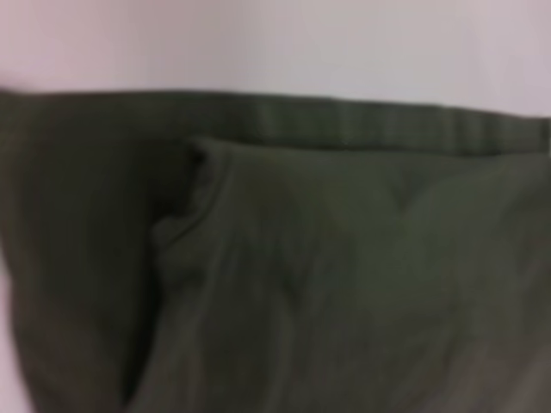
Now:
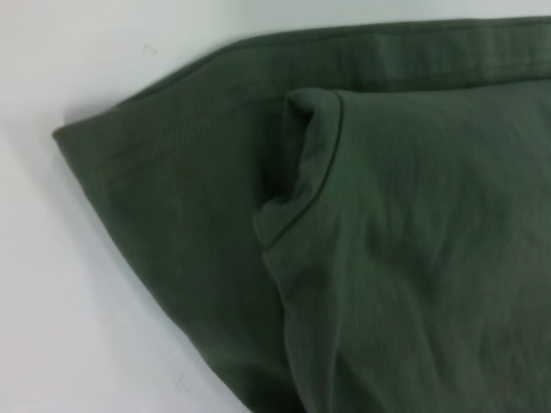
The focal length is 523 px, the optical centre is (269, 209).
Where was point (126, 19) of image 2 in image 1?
[63, 65]
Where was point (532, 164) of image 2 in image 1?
[377, 211]
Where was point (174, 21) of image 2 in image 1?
[102, 71]
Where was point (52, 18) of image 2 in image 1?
out of view
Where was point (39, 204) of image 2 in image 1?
out of view
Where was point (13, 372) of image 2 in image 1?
out of view
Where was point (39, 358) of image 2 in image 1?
out of view
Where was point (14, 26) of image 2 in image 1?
out of view
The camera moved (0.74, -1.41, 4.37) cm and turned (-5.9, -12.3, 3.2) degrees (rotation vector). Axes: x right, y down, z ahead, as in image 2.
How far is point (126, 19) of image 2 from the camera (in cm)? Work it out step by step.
In image 1: (63, 65)
Lens distortion: small
Corrected for the turn = (63, 65) rotated by (5.9, 12.3, -3.2) degrees = (171, 24)
Parallax in x = 171 − 126 = 45 px
Pixels from centre = 171 − 269 = -98 px
Depth = (focal length × move right − pixels from centre × move ahead) / parallax = (523 × 0.74 − (-98) × 4.37) / 45 = (387.02 − (-428.26)) / 45 = 815.28 / 45 = 18.1 cm
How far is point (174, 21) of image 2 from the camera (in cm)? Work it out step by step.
In image 1: (102, 71)
Lens distortion: small
Corrected for the turn = (102, 71) rotated by (5.9, 12.3, -3.2) degrees = (208, 26)
Parallax in x = 208 − 174 = 34 px
Pixels from centre = 208 − 269 = -61 px
Depth = (focal length × move right − pixels from centre × move ahead) / parallax = (523 × 0.74 − (-61) × 4.37) / 34 = (387.02 − (-266.57)) / 34 = 653.59 / 34 = 19.2 cm
